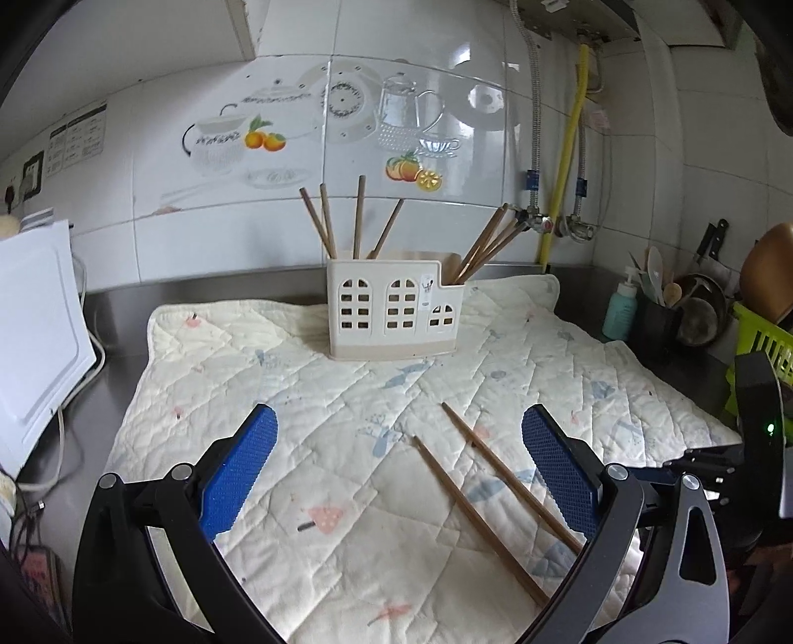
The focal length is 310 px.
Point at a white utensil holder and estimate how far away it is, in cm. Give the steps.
Pixel: (392, 307)
Edges: (329, 308), (461, 303)
Size in the image = √((461 − 329)² + (308 − 303)²) = 132 px
Real size ≈ 18.8 cm
Depth = focal length × real size / size in the image = 310 × 18.8 / 132 = 44.2 cm
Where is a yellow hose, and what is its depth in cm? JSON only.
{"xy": [565, 159], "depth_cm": 48.3}
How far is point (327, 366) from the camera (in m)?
0.405
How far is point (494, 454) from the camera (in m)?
0.265
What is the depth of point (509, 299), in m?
0.578
